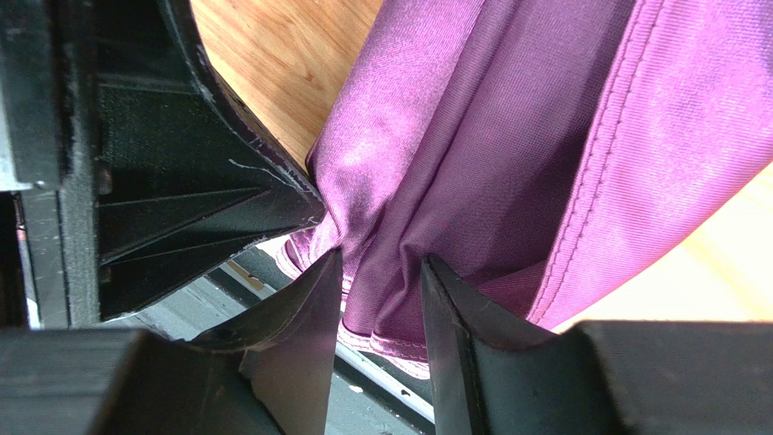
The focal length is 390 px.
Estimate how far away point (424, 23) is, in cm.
10.5
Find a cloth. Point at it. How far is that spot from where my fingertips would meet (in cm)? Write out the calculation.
Where the fingertips would meet: pixel (379, 261), depth ~ 14.9 cm
Cloth: pixel (548, 130), depth ~ 11.1 cm
Forward = object depth - fingertip depth = 11.1 - 14.9 = -3.8 cm
Right of the fingertips ~ 4.8 cm
Down from the fingertips ~ -4.2 cm
Total distance = sqrt(forward**2 + right**2 + down**2) = sqrt((-3.8)**2 + 4.8**2 + (-4.2)**2) = 7.4 cm
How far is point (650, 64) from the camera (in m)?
0.09
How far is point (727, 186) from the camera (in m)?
0.09
